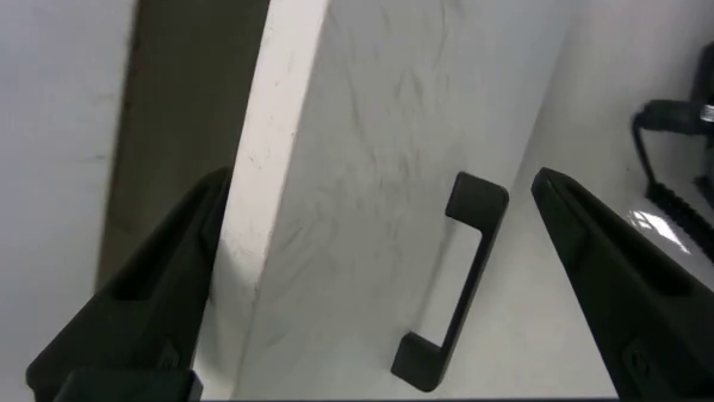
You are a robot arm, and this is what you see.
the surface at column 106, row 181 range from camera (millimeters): 135
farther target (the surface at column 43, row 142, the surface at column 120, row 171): surface at column 120, row 171
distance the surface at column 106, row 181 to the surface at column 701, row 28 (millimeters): 520
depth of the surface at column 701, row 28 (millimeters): 380
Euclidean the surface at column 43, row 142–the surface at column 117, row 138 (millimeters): 21
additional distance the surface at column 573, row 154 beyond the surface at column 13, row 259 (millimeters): 329
